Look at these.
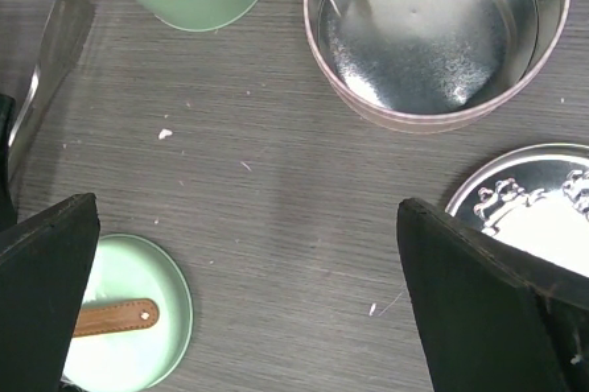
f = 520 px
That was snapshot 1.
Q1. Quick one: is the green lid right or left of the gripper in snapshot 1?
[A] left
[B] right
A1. A

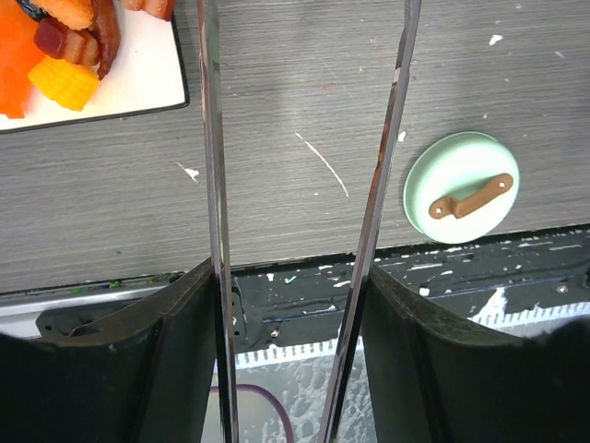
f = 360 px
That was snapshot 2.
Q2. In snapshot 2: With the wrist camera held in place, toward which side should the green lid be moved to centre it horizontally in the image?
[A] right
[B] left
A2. B

